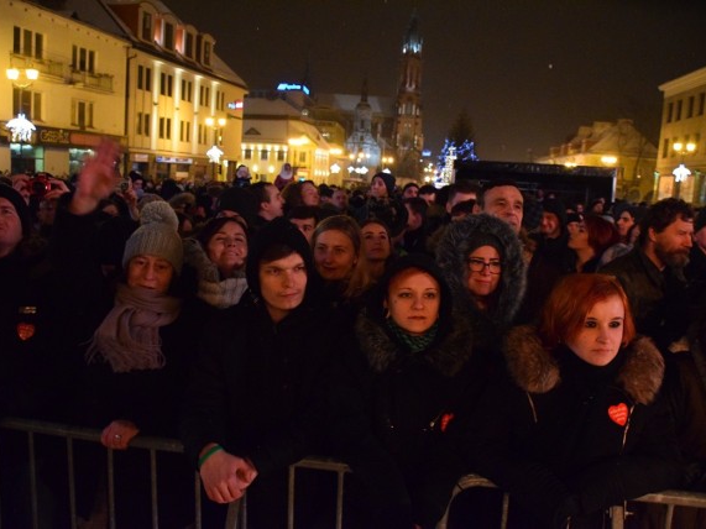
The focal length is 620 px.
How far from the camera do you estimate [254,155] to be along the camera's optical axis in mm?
69133

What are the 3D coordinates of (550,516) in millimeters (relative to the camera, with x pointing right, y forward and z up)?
(864, 2717, -1099)

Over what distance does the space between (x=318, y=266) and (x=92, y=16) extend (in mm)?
35490

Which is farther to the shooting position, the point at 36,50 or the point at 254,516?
the point at 36,50

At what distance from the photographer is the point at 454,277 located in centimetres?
386

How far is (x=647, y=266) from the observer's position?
15.5 ft

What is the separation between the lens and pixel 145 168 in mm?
38249

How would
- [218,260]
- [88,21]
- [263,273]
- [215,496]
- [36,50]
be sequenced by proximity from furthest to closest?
[88,21] → [36,50] → [218,260] → [263,273] → [215,496]

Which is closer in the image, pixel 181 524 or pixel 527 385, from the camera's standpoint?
pixel 527 385

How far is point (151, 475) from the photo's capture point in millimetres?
3227

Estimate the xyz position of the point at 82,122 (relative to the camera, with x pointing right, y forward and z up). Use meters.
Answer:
(-14.21, 32.52, 7.43)

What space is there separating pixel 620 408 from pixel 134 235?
2.85 m

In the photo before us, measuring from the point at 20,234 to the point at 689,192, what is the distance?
4898cm

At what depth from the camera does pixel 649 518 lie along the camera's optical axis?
3084 mm

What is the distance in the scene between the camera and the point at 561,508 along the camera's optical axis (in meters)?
2.71

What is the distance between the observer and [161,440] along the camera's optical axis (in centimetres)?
314

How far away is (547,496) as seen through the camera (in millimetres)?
2743

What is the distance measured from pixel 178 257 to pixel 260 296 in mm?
826

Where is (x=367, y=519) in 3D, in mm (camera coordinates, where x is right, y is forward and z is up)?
(73, 3049, -1253)

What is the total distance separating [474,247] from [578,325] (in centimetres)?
112

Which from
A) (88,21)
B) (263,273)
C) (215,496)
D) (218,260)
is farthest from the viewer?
(88,21)

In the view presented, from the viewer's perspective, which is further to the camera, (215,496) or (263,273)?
(263,273)

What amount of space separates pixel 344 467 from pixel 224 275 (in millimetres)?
1994
